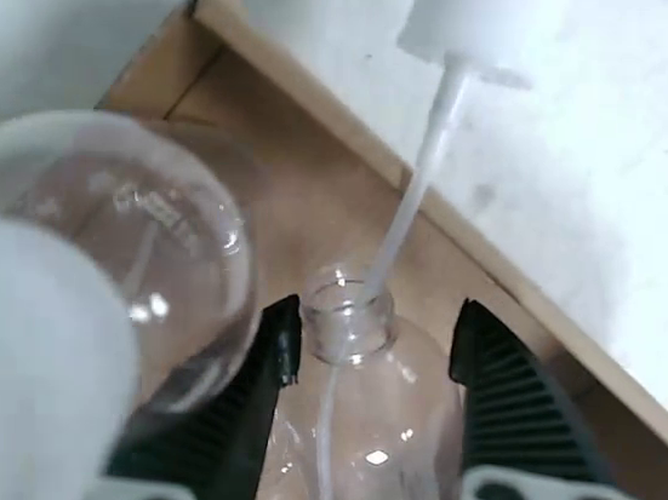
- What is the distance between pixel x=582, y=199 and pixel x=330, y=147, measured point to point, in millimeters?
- It's about 79 mm.
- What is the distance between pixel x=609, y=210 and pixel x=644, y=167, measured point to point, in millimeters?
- It's about 16 mm.
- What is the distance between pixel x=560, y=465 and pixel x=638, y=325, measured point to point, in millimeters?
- It's about 115 mm.
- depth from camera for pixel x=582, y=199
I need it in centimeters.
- It's 16.8 cm away.
